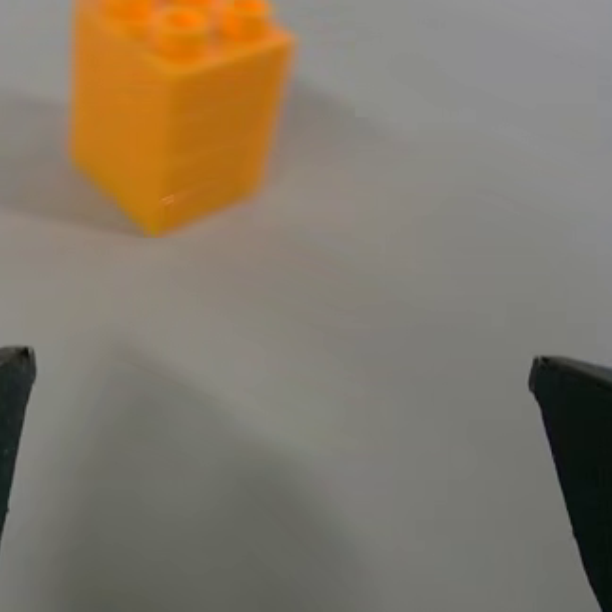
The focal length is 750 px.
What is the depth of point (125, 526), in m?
0.103
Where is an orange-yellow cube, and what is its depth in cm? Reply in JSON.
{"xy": [178, 95], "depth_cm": 14.1}
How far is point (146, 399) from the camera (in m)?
0.123
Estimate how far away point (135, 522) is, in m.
0.104
